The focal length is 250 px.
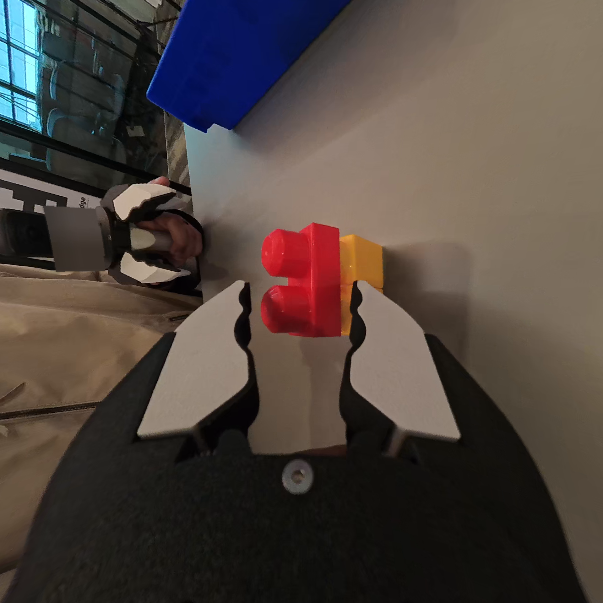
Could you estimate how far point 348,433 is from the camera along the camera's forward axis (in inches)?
7.70

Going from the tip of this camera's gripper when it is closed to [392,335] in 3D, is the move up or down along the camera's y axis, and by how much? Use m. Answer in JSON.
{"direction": "down", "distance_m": 0.021}

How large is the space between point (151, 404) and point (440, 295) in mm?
157

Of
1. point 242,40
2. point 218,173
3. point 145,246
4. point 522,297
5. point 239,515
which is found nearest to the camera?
point 239,515

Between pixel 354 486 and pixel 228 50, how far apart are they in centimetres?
34.4

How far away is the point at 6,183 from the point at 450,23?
2.984 ft

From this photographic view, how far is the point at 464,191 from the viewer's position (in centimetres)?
14.9

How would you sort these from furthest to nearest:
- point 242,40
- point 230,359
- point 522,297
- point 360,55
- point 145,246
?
point 145,246 > point 242,40 > point 360,55 > point 522,297 > point 230,359

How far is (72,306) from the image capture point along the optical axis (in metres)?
0.409

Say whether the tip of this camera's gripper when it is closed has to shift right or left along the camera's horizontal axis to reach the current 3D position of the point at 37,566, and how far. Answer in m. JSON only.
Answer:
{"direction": "left", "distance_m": 0.043}

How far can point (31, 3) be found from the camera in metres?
2.604

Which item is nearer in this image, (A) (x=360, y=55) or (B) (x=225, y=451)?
(B) (x=225, y=451)

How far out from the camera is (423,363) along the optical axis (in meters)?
0.079

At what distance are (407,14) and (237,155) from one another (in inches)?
8.83

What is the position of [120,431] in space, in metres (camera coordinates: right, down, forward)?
(-0.043, 0.031, 0.060)

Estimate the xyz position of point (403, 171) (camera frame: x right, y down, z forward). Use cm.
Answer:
(7.1, -9.0, 17.6)

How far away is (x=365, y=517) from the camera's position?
44mm

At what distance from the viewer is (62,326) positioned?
0.368 meters

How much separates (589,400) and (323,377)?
153 millimetres

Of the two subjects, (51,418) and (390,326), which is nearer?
(390,326)

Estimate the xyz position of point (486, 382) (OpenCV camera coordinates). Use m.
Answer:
(0.101, 0.044, 0.138)

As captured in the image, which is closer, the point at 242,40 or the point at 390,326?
the point at 390,326

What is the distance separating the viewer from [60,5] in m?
2.648

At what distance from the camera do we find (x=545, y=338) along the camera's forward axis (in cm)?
12.3

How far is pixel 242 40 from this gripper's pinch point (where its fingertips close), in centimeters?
25.3

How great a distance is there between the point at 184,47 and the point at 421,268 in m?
0.289

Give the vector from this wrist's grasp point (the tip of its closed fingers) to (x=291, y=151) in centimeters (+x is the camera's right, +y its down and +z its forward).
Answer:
(-0.9, -14.5, 11.6)
